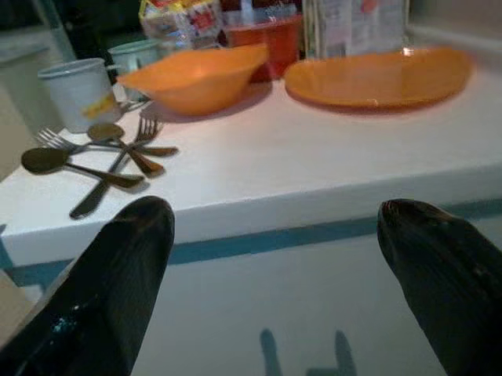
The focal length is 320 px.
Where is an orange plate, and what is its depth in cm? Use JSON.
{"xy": [382, 70], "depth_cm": 44.7}
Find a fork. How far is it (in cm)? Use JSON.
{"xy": [149, 129], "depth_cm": 37.7}
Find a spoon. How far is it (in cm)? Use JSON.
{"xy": [41, 160], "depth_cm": 33.9}
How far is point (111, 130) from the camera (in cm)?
39.2
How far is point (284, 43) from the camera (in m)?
0.46
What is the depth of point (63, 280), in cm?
6.0
